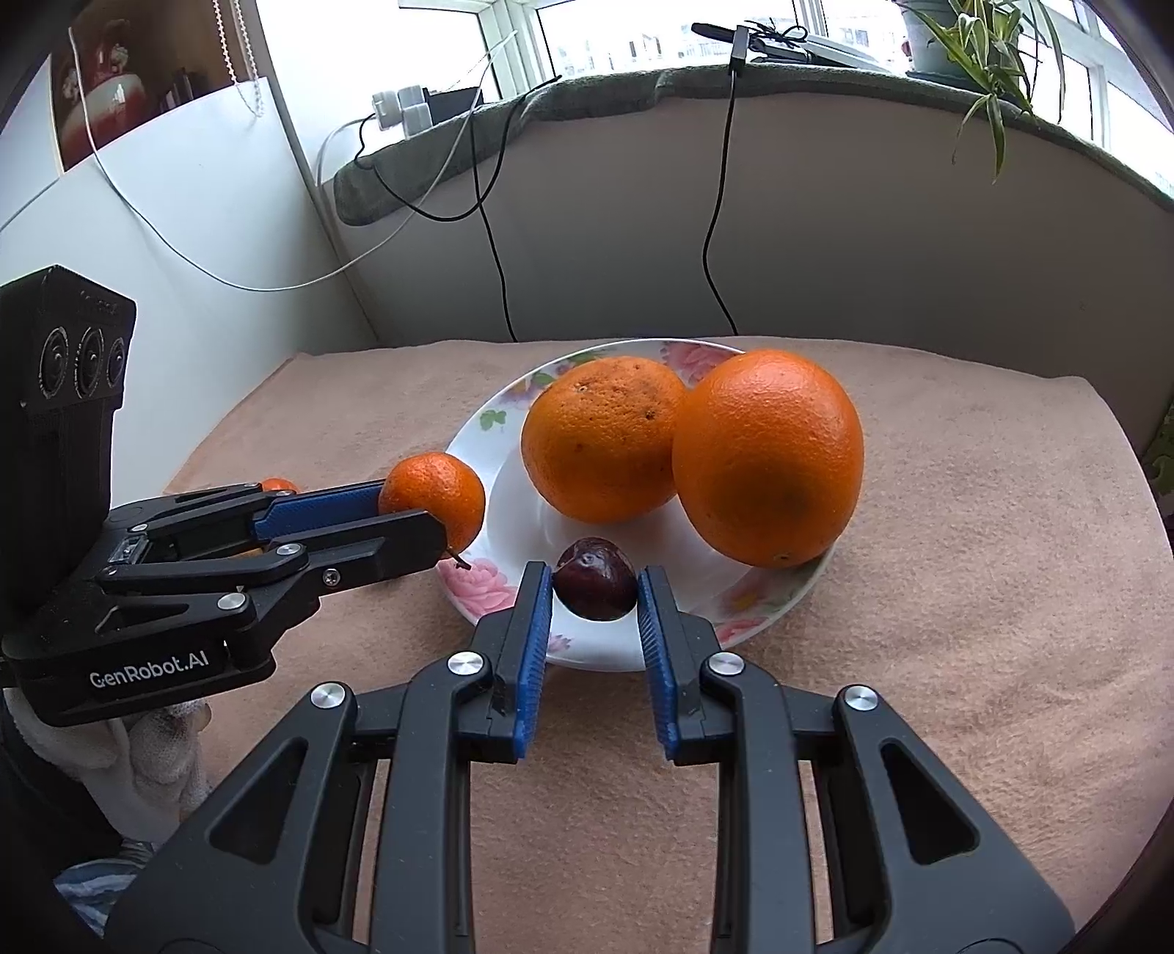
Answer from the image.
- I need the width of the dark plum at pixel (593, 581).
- 2.0 centimetres
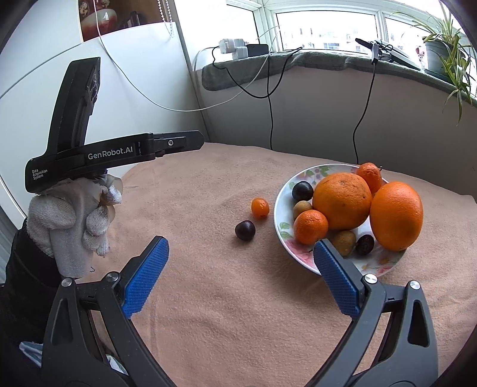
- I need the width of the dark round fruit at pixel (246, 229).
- 2.5 centimetres
